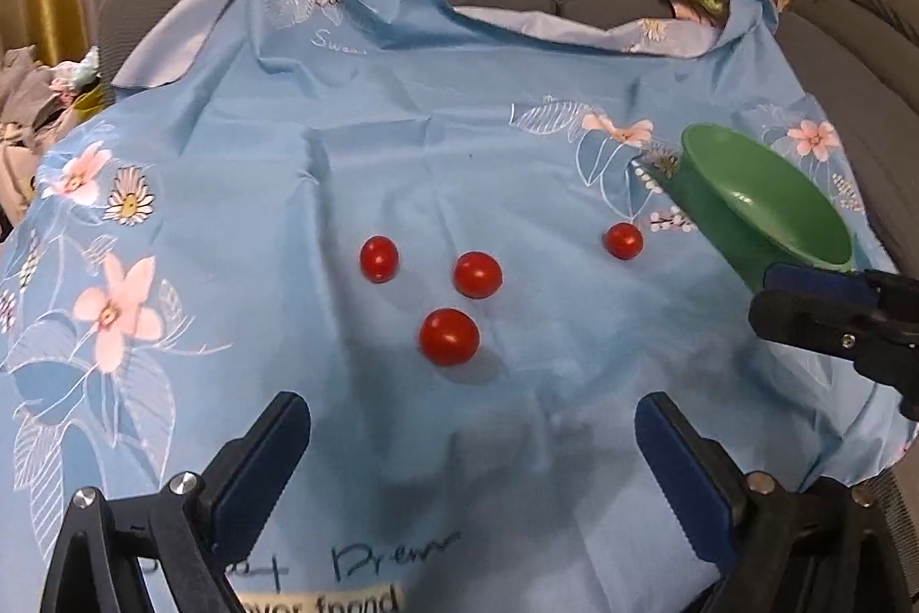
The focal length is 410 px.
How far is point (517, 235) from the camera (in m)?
0.304
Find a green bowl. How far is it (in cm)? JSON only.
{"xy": [747, 198], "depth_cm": 39.0}
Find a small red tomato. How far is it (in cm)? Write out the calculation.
Location: (449, 338)
Opposite edges: (427, 317), (470, 359)
Size in the image = √((470 - 427)² + (359 - 317)²) = 60 px
Actual size ≈ 3.1 cm
Distance = focal length × actual size / size in the image = 410 × 3.1 / 60 = 21.2 cm
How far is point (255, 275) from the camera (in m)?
0.230
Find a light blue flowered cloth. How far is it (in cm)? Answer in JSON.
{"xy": [471, 537], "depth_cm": 14.6}
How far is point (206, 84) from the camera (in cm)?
35.4
